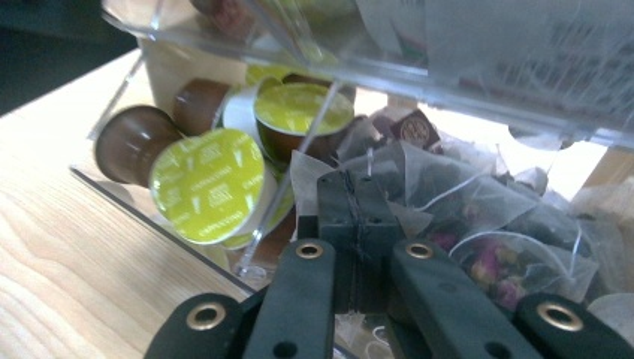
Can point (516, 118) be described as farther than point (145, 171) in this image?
No

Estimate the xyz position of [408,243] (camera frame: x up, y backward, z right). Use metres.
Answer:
(-0.015, -0.075, 0.021)

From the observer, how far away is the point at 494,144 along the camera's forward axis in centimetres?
16.1

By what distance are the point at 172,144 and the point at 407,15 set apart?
5.92 inches

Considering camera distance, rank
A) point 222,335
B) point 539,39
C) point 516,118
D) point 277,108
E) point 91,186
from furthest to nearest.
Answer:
point 91,186, point 277,108, point 516,118, point 539,39, point 222,335

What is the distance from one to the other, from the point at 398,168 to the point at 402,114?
0.032 m

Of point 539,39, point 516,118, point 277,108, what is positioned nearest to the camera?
point 539,39

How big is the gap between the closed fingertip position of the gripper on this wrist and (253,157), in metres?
0.048

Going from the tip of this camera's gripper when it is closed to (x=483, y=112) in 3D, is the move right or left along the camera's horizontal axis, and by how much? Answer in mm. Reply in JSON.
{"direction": "right", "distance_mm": 42}

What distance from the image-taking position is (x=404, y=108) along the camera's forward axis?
6.59 inches

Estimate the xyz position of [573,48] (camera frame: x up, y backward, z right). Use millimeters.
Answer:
(29, -71, 56)

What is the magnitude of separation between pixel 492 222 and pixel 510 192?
0.050 feet

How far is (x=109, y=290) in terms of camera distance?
21.3cm

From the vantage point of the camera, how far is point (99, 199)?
0.276 metres

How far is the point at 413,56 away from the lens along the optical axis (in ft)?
0.323

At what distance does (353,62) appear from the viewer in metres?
0.114

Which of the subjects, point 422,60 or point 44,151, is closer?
point 422,60

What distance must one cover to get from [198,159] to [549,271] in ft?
0.484

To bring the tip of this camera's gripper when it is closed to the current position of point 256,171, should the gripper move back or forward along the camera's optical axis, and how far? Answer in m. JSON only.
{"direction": "forward", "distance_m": 0.025}

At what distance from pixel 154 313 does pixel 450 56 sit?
0.211 m

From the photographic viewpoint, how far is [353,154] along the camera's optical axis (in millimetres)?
161

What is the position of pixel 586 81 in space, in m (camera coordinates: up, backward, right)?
(0.023, -0.075, 0.063)

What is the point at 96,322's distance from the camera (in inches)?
7.83

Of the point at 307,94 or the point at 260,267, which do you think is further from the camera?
the point at 307,94

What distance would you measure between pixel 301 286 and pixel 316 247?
0.046 ft

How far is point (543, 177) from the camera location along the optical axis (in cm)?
14.6

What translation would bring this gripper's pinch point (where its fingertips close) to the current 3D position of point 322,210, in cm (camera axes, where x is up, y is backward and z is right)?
(-0.2, 2.4, -0.7)
